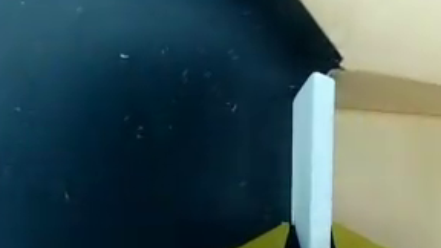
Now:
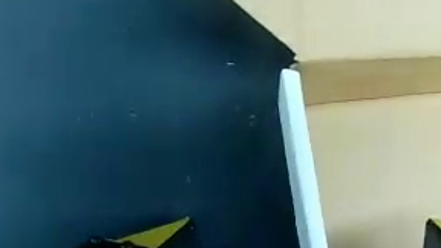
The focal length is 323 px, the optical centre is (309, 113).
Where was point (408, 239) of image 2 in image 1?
out of view
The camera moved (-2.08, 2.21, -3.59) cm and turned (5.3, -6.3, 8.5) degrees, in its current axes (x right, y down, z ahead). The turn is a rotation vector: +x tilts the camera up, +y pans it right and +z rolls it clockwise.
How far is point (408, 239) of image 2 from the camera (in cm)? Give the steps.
Match in image 1: out of view, so can't triangulate
Depth ≈ 13.9 cm
